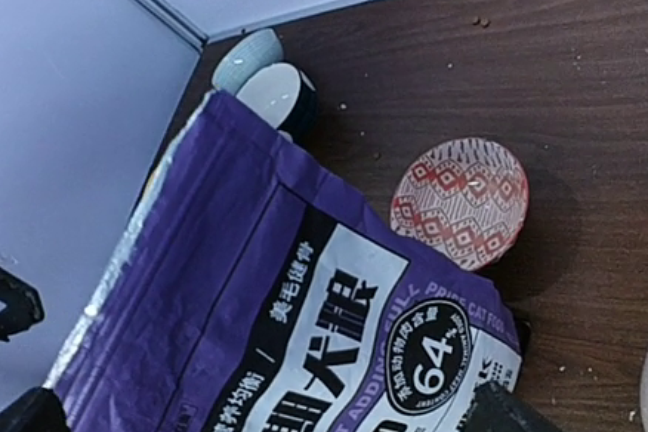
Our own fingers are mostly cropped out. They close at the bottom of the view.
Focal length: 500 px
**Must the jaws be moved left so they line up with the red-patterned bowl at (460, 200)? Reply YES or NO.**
NO

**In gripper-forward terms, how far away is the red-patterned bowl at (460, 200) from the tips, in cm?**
30.3 cm

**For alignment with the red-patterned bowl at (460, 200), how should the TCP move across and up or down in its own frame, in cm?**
right: 17.8 cm, down: 12.0 cm

